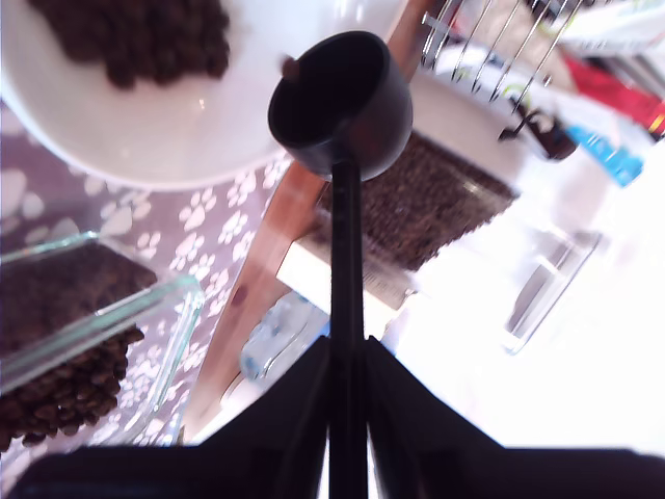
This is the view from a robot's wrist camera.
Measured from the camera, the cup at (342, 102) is 0.17 m away.
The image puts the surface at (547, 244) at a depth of 0.53 m.
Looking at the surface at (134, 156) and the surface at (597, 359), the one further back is the surface at (597, 359).
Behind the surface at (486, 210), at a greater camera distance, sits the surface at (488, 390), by 0.13 m.
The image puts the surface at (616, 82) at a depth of 0.43 m.
